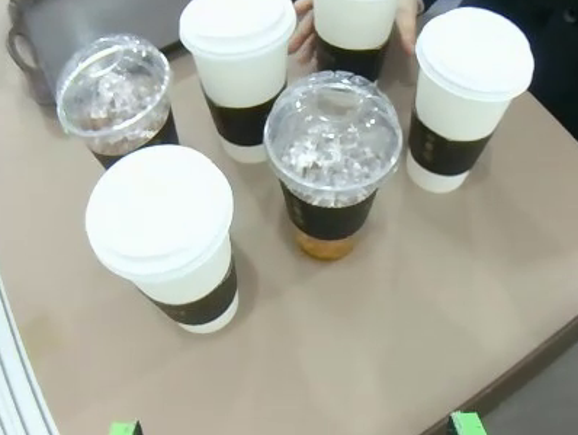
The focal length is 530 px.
Against the white paper cup seen at <160, 210>, is the iced cup seen at <331, 127> positioned right or left in this shot?
Answer: right
Is the iced cup seen at <331, 127> wider than 19 centimeters in width? Return a boolean.
Answer: false
Which way in the image, up or down, should the robot move the white paper cup seen at <160, 210> to put it at the iced cup seen at <331, 127>?
Answer: up
